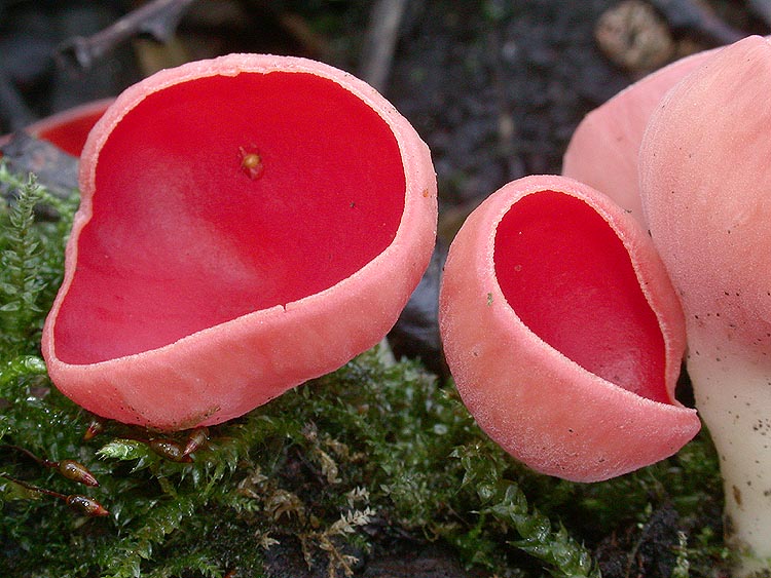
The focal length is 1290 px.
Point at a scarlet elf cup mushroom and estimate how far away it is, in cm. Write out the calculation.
Position in the image: (236, 239)
Opposite edges: (64, 390), (388, 104)
Apparent size = √((388 − 64)² + (390 − 104)²) = 432 px
True size ≈ 3.5 cm
Depth = focal length × true size / apparent size = 1290 × 3.5 / 432 = 10.5 cm
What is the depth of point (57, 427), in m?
0.102
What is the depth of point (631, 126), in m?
0.106
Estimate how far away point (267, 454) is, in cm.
10.4
